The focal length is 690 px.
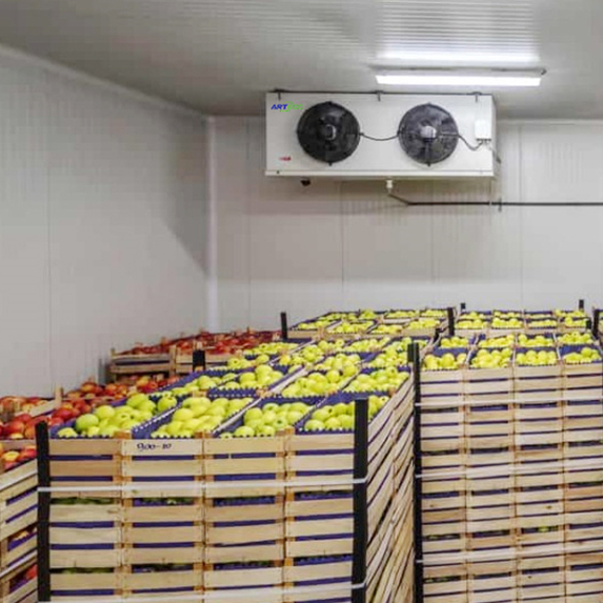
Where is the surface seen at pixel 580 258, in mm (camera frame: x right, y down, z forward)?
(3012, -466, 7465)

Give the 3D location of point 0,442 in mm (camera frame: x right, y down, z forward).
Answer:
(-1257, 589, 2907)

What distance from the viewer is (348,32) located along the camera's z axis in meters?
4.40

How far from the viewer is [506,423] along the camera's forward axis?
348 centimetres

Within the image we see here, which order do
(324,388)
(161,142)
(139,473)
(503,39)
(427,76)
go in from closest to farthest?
(139,473)
(324,388)
(503,39)
(427,76)
(161,142)

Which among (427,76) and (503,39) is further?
(427,76)

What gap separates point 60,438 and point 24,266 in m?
2.84

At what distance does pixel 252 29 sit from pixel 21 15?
4.39 ft

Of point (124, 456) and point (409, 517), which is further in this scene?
point (409, 517)

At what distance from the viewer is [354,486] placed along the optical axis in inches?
80.5

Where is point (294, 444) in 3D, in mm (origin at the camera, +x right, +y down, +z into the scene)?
(-22, 423, 2043)

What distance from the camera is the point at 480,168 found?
596 centimetres

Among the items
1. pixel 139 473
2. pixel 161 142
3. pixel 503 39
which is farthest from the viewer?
pixel 161 142

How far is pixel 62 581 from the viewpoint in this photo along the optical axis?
2025 mm

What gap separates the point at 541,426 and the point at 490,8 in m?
2.31

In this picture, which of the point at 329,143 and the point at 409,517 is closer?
the point at 409,517

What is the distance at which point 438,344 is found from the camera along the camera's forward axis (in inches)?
177

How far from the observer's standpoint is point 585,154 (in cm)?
743

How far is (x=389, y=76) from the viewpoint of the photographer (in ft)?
17.7

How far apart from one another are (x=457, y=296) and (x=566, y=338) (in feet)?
9.50

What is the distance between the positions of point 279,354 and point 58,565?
234 cm

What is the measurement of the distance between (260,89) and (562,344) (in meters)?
3.37

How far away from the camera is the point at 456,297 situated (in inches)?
295
